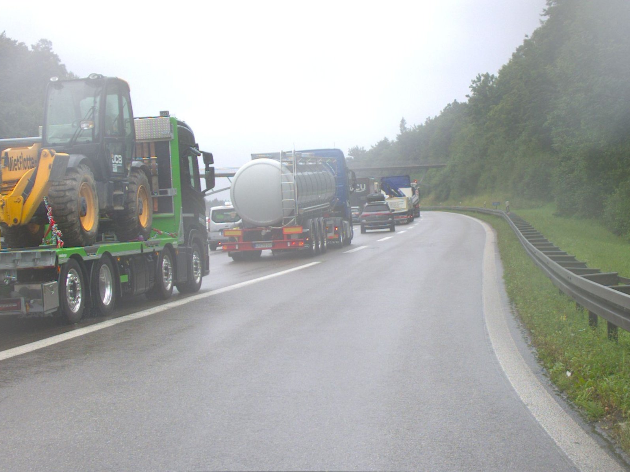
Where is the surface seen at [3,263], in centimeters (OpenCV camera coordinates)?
(-362, 32, 1562)

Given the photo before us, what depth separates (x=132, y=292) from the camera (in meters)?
20.5

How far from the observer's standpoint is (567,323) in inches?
590

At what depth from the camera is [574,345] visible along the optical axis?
12.9m

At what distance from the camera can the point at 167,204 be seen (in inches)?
929

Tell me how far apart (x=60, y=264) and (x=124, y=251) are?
2.56m

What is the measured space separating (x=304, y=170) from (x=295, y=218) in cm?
141

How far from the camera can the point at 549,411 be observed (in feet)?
33.2

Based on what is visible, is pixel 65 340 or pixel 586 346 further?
pixel 65 340

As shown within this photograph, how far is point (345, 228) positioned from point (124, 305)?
1020 inches

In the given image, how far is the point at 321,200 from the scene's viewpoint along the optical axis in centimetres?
4375

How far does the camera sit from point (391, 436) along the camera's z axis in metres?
8.95

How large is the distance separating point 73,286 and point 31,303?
1.34 metres

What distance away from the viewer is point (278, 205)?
39.4 metres

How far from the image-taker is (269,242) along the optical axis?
128ft

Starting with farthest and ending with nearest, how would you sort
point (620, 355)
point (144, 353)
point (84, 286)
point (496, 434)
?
1. point (84, 286)
2. point (144, 353)
3. point (620, 355)
4. point (496, 434)

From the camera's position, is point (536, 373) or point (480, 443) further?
point (536, 373)

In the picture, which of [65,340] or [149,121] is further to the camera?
[149,121]

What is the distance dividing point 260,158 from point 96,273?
2145 cm

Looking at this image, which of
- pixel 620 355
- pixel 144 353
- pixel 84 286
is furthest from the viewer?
pixel 84 286

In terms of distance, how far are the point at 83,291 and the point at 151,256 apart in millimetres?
3056

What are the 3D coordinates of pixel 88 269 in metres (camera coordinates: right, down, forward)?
(-3.08, 0.45, 18.26)

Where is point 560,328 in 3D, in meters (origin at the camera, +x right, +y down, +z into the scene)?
(2.66, 0.99, 14.65)
